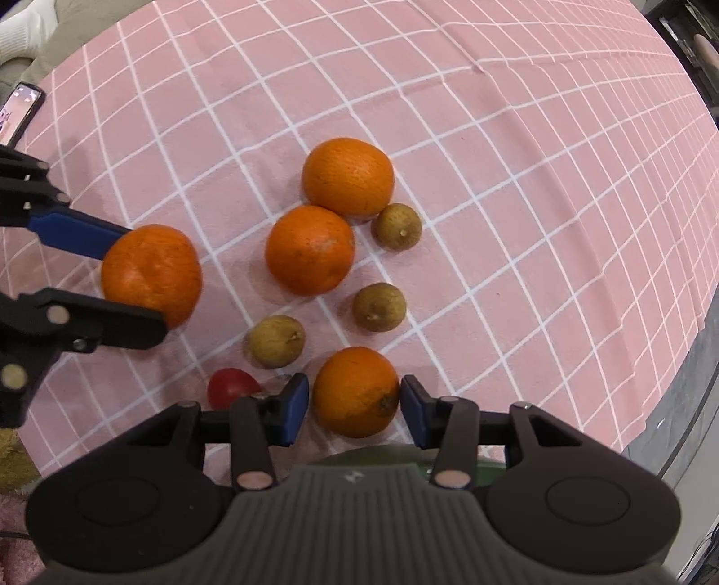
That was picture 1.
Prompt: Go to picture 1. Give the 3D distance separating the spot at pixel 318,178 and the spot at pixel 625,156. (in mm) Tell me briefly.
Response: Straight line: 302 mm.

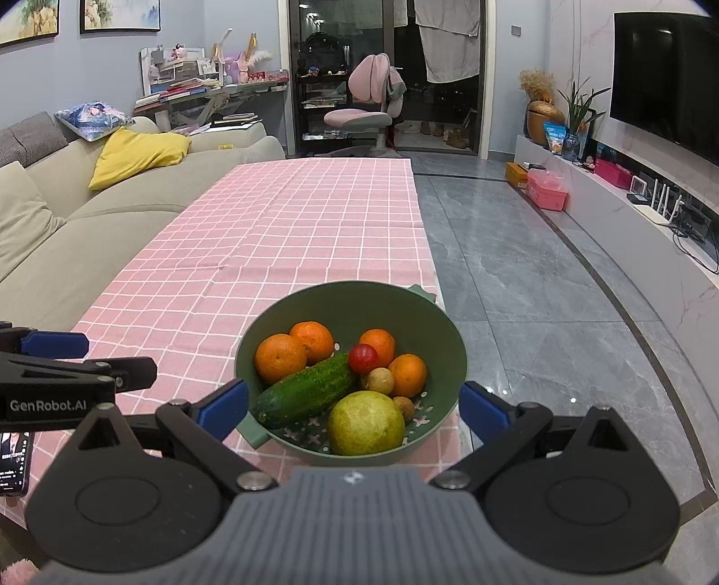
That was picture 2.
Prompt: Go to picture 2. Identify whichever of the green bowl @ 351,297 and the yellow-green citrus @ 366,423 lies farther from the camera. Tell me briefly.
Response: Probably the green bowl.

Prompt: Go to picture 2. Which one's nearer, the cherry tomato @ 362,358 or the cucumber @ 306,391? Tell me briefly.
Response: The cucumber sits closer.

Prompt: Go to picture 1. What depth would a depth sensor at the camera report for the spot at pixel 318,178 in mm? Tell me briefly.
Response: Looks like 146 mm.

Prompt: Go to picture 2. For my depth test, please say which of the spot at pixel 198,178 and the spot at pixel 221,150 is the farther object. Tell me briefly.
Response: Probably the spot at pixel 221,150.

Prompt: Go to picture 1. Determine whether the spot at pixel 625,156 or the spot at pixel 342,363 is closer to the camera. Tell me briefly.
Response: The spot at pixel 342,363 is closer to the camera.

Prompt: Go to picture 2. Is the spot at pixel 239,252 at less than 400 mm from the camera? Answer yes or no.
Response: No

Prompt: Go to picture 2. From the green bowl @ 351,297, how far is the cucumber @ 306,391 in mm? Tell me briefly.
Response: Straight line: 122 mm.

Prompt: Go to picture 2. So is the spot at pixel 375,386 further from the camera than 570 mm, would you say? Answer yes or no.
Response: No

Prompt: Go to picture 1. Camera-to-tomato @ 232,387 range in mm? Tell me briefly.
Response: Estimated at 151 mm.

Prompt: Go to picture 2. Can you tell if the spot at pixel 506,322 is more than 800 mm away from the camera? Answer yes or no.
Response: Yes

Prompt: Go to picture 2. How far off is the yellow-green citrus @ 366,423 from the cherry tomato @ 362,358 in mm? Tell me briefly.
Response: Looks like 77 mm.

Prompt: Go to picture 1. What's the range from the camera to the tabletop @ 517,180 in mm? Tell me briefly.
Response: It's roughly 201 mm from the lens.

